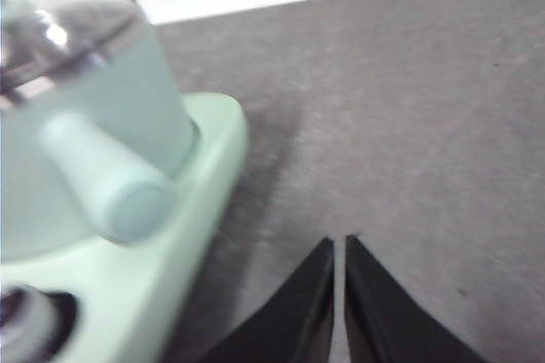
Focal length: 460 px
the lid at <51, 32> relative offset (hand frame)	left 0.155 metres, then up 0.036 metres, then forward 0.153 metres
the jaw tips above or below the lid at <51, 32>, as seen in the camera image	below
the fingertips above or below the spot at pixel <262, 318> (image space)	above
